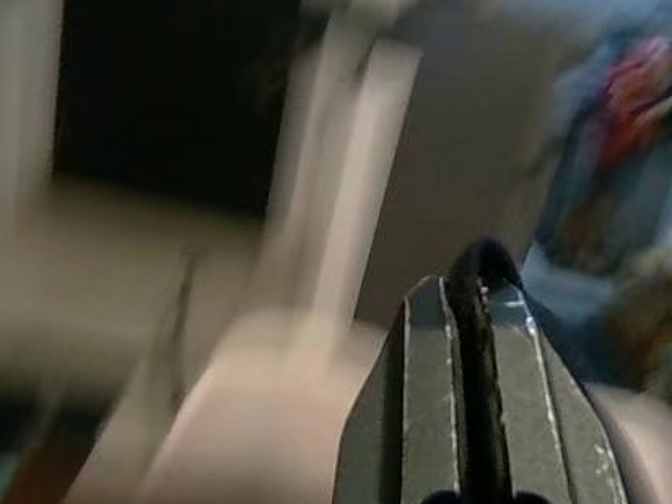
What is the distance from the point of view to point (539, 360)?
80 mm

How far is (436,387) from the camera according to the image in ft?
0.26

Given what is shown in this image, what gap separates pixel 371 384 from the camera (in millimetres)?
82

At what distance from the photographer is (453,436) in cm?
7.3

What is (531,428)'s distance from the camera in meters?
0.07

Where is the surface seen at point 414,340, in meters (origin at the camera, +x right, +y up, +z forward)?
(0.010, -0.011, 0.086)

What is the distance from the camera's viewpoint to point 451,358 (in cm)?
8.3

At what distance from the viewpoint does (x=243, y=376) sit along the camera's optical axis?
2.928 feet

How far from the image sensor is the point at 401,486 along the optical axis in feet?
0.23

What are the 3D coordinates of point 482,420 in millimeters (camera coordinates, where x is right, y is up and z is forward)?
(17, -20, 78)

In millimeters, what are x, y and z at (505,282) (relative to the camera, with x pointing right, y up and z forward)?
(25, -4, 97)

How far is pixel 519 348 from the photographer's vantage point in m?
0.08
